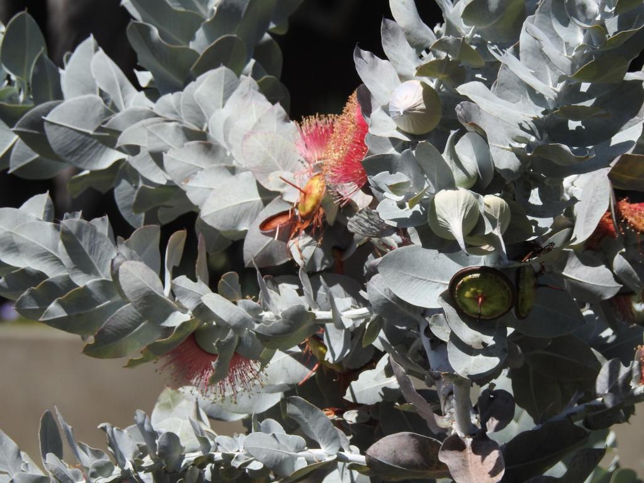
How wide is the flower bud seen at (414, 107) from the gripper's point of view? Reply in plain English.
That'd be about 30 millimeters.
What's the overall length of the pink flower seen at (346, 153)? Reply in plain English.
About 76 millimeters, I think.
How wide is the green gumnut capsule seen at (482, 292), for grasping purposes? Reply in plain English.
Somewhere near 38 millimeters.
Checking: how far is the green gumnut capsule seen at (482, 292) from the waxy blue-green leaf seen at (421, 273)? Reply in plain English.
Around 42 millimeters.
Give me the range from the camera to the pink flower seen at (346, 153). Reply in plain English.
Roughly 736 millimeters from the viewpoint.
